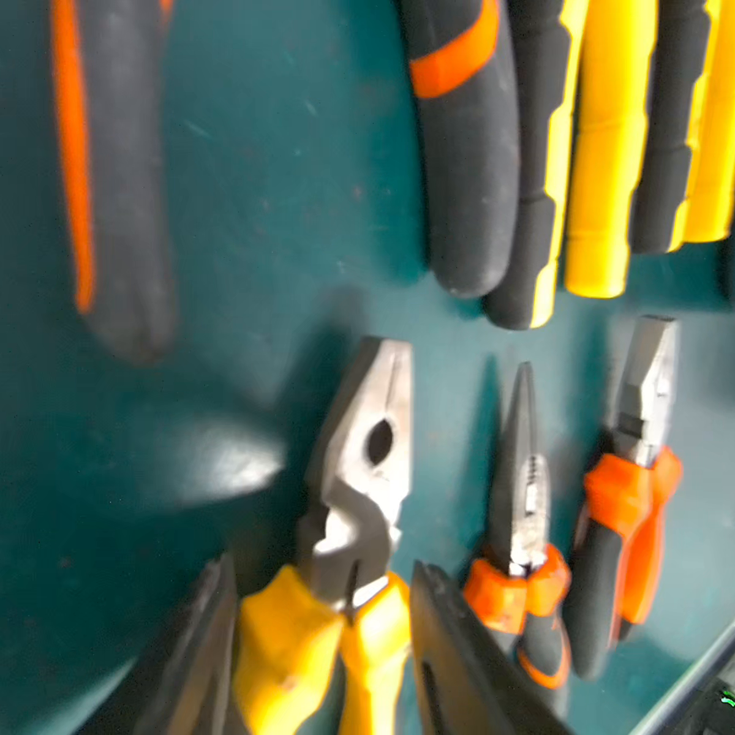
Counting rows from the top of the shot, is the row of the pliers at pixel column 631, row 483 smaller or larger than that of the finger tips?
The row number is smaller for the pliers at pixel column 631, row 483.
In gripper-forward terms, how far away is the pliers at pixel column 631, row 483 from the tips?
Close to 6.5 cm.
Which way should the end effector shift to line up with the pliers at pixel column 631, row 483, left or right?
Looks like right.
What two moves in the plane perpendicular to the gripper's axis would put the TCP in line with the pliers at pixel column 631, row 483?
The gripper should go 12.5 cm right and 3.1 cm down.
